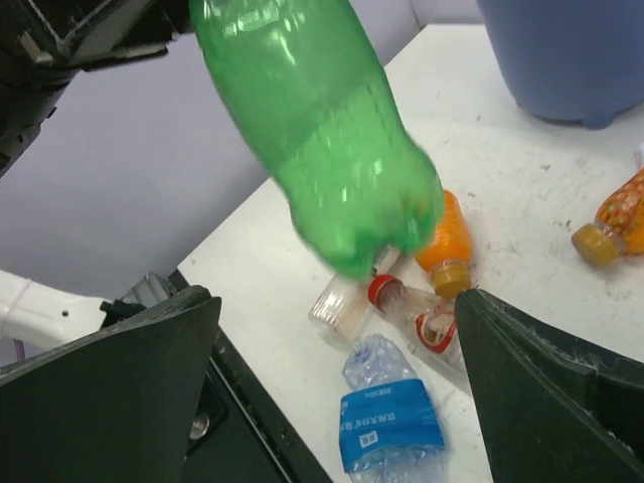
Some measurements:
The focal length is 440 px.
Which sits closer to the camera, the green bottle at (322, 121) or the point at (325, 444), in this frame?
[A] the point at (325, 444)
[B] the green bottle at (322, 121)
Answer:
[B]
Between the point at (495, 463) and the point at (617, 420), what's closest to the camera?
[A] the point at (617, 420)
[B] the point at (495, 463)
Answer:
[A]
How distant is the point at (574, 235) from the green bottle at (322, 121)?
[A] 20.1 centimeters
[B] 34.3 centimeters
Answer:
[B]
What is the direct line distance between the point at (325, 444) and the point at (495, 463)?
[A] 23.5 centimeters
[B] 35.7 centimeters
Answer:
[B]
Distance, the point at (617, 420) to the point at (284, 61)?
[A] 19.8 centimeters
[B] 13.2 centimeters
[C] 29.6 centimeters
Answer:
[B]
